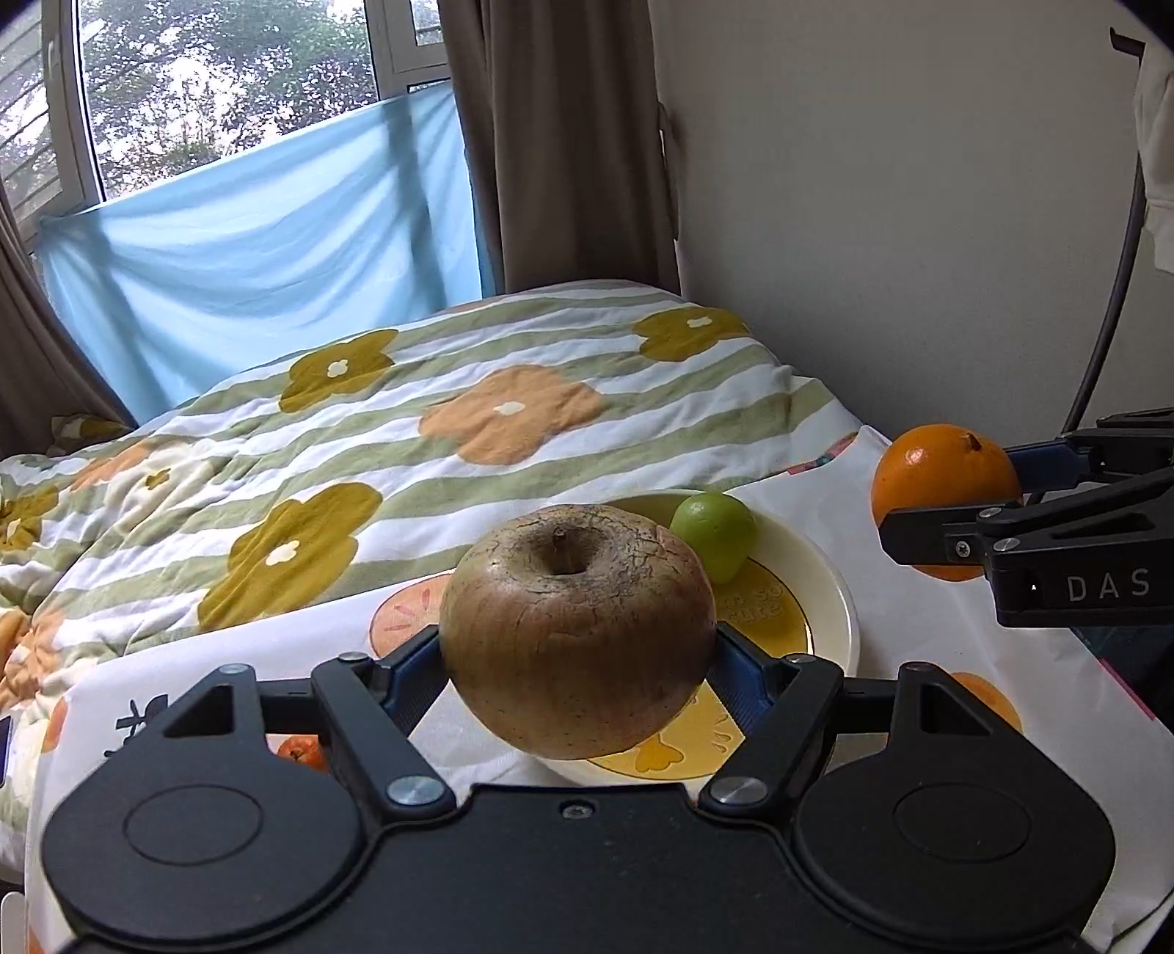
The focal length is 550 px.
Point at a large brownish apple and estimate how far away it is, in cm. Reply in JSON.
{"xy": [578, 632], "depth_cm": 11.1}
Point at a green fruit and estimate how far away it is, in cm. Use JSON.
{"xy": [714, 532], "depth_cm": 30.0}
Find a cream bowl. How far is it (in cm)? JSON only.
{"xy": [826, 580], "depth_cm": 28.3}
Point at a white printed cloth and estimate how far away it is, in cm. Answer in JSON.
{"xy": [932, 632], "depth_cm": 27.7}
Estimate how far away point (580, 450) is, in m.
0.770
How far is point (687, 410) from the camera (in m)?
0.804
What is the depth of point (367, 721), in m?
0.078
